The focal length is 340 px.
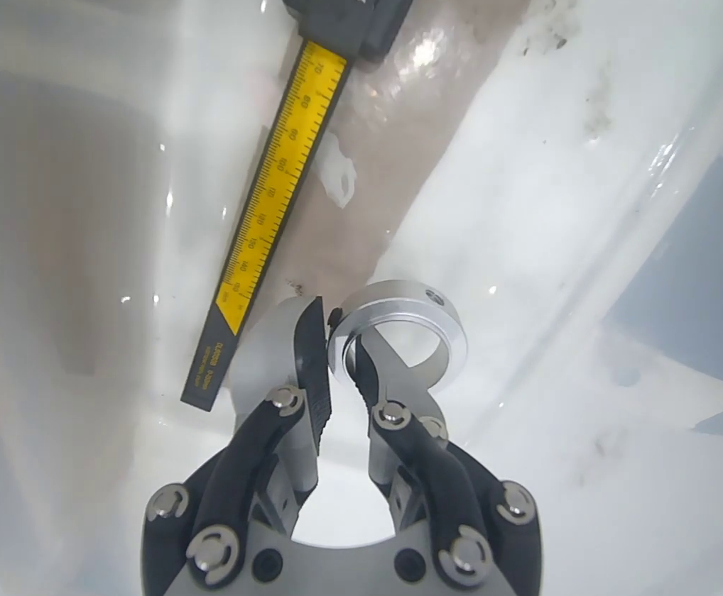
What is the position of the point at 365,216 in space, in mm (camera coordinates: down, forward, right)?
(-31, 132, 1)

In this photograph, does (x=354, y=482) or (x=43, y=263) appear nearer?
(x=43, y=263)

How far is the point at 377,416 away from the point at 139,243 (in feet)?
0.380

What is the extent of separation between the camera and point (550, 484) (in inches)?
7.90

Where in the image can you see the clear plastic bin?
(601,255)

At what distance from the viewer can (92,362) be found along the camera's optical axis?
15.2cm

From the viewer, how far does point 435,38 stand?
0.358 ft

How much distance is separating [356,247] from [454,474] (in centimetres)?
8.9

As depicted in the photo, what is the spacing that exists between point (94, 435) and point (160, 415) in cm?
3.3

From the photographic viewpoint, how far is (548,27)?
0.109 metres

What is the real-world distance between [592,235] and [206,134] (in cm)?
14.9

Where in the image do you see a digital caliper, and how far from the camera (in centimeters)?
[278,177], 11.6 centimeters

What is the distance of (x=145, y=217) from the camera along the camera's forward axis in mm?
126

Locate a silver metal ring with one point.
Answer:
(438,310)

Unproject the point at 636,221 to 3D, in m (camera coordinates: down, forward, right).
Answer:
(-0.030, 0.136, 0.106)

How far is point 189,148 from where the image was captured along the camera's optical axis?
0.389 ft

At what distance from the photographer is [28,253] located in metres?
0.133

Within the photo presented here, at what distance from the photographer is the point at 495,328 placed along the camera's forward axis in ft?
0.507

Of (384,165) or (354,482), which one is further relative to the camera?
(354,482)

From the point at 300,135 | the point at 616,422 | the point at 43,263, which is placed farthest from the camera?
the point at 616,422
